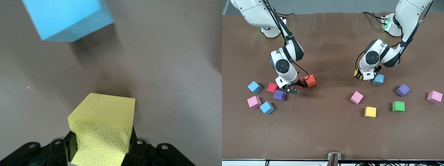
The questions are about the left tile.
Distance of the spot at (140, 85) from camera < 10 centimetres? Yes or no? No.
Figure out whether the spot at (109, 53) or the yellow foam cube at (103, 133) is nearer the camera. The yellow foam cube at (103, 133).
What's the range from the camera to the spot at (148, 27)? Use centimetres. 15.4 centimetres.
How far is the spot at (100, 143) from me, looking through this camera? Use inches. 5.0 inches.
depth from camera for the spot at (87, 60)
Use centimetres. 17.7 centimetres.
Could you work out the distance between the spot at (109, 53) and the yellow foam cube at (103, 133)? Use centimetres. 9.5 centimetres.
